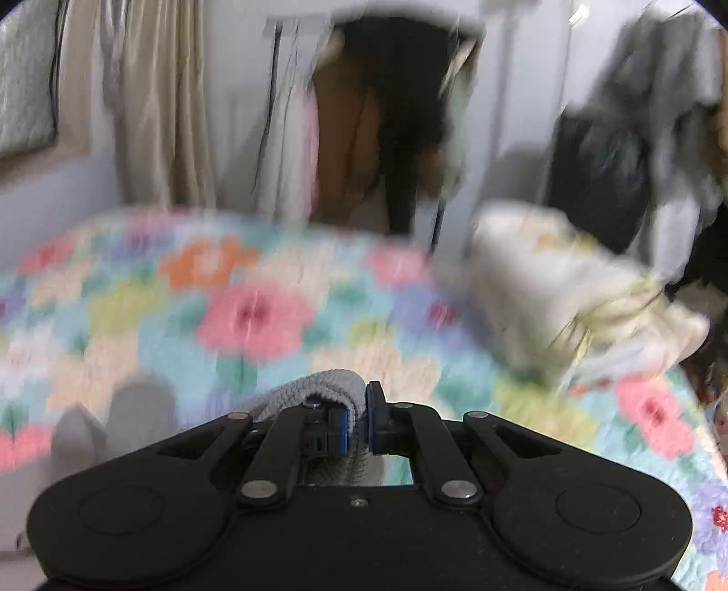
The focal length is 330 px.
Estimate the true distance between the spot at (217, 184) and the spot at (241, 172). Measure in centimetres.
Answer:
14.0
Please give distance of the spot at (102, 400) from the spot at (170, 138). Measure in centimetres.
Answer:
116.9
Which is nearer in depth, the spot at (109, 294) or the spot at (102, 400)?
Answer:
spot at (102, 400)
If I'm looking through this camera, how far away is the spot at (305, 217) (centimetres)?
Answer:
96.5
